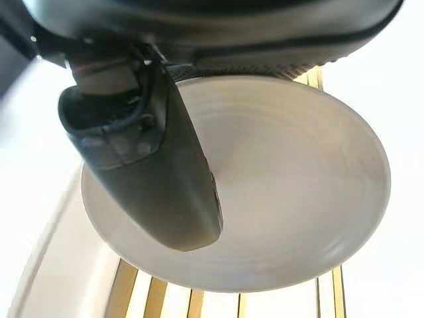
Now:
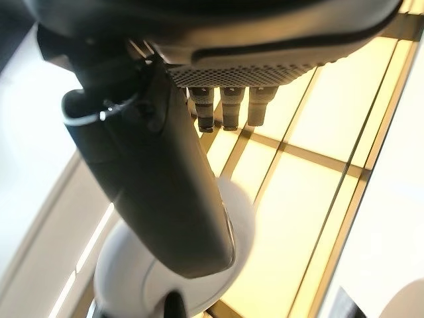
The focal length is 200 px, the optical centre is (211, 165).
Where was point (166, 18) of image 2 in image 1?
on the gripper
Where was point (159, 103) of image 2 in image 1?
on the gripper
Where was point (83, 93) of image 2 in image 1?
on the gripper
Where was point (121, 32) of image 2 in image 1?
on the gripper
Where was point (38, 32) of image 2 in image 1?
on the gripper
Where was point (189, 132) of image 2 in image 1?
on the gripper
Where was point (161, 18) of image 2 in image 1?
on the gripper
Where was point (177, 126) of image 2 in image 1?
on the gripper
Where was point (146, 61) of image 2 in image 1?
on the gripper
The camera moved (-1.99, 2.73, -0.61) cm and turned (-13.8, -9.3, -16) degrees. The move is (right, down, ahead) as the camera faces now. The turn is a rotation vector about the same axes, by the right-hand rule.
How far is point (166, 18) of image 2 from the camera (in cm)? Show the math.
Same point in image 1: it moves with the camera, so can't triangulate
Depth ≈ 4.4 cm
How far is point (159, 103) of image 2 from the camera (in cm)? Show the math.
Same point in image 1: it moves with the camera, so can't triangulate
Depth ≈ 5.2 cm
